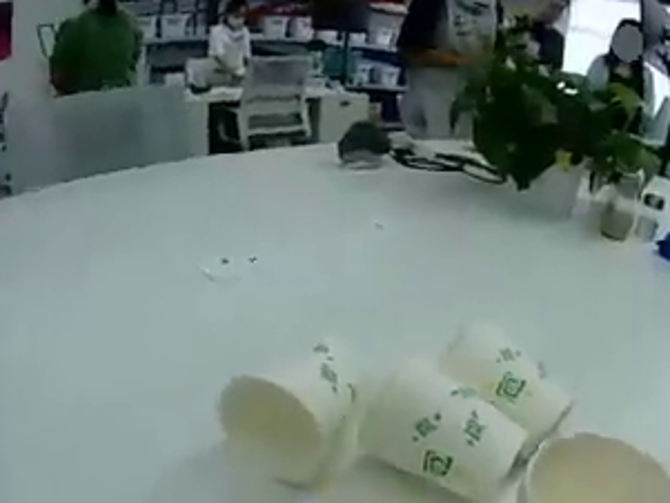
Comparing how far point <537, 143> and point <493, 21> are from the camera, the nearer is point <537, 143>.
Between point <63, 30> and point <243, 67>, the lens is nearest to point <63, 30>.
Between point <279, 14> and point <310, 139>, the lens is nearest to point <310, 139>.
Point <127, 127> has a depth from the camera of 0.98m.
